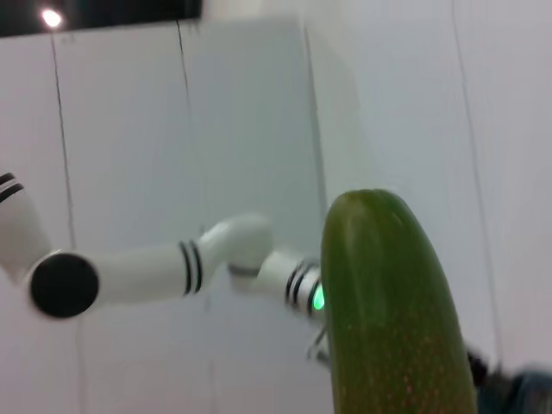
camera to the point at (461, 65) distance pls Looks like 75.5 centimetres.
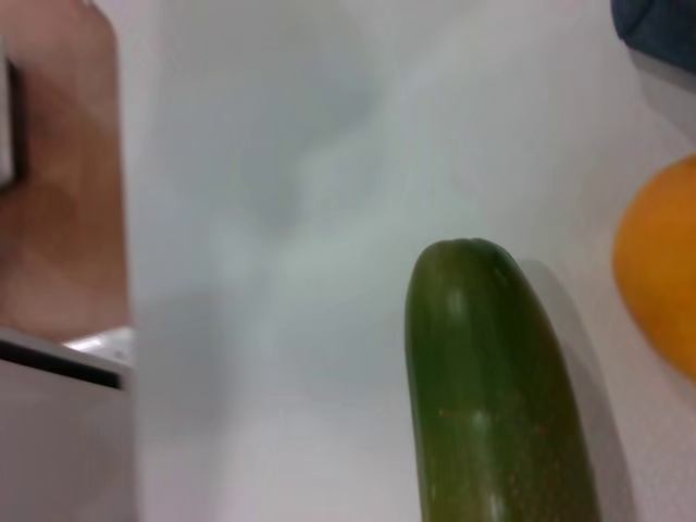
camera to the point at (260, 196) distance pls Looks like 30.4 centimetres.
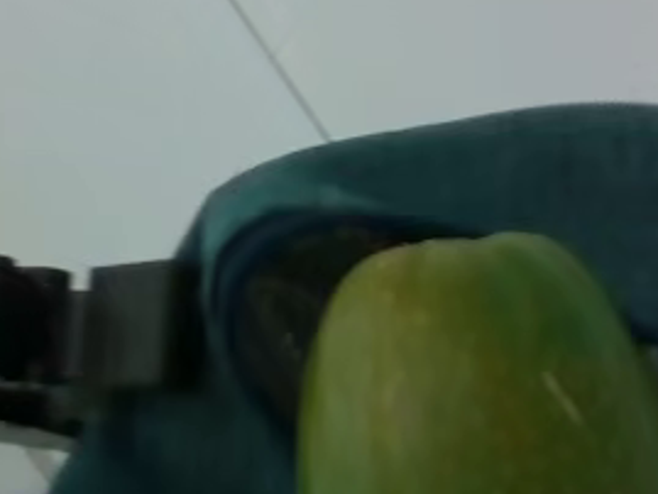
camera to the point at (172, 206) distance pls Looks like 79.1 centimetres.
